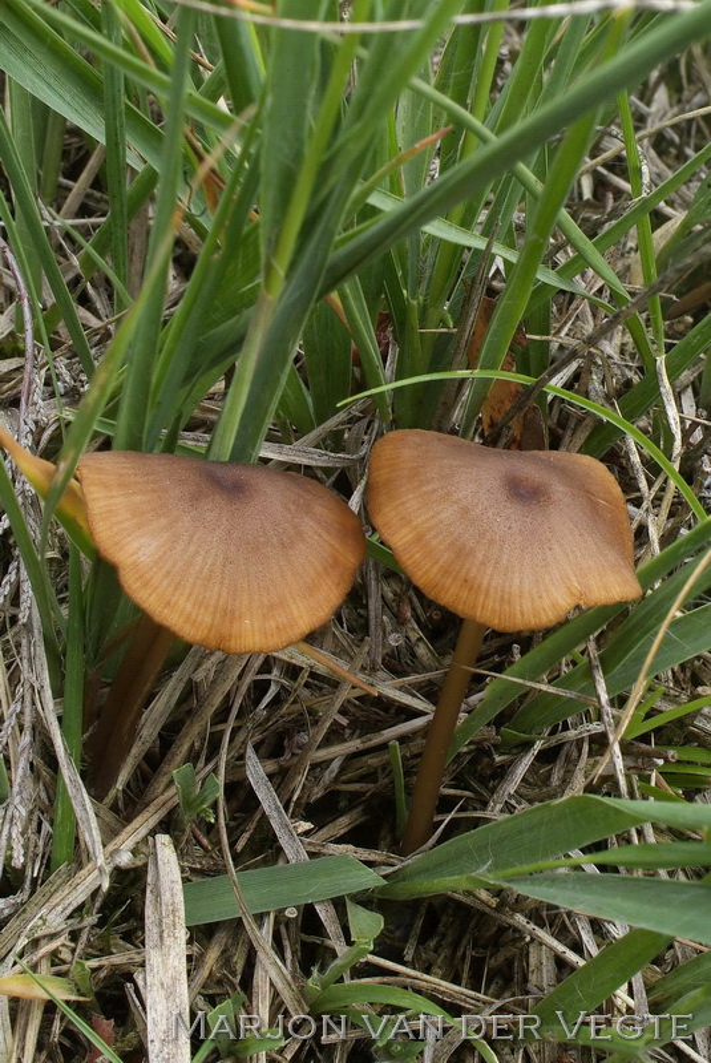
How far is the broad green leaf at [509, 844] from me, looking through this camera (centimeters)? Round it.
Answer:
15 cm
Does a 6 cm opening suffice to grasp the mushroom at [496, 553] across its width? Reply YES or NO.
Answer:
YES
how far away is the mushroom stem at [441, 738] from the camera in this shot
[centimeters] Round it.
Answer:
17 cm
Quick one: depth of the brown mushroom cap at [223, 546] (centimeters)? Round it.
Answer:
14 cm
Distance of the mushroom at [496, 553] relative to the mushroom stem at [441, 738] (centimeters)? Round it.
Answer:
3 cm
